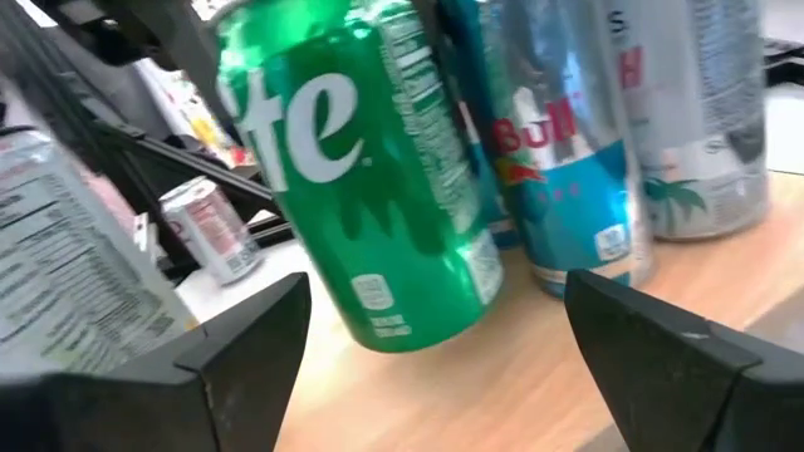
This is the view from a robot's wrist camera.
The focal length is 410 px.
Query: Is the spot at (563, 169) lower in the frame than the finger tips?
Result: no
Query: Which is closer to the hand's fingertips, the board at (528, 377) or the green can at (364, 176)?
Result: the green can
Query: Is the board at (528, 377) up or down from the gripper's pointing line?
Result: down
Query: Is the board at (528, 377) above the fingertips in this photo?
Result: no
